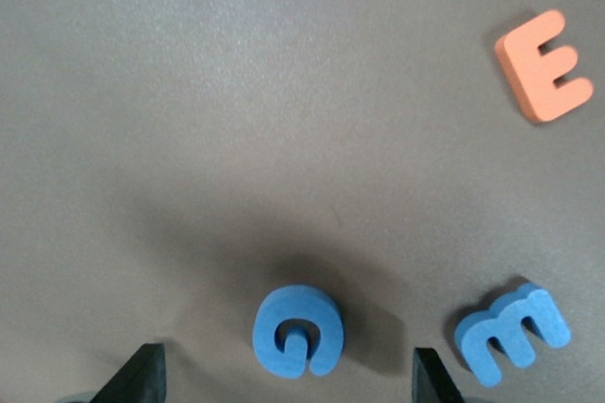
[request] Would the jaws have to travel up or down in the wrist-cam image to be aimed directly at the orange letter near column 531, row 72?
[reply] up
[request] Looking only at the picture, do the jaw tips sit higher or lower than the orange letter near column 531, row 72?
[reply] lower
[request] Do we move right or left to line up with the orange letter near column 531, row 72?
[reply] right
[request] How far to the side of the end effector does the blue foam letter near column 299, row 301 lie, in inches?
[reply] 0.2 inches to the right
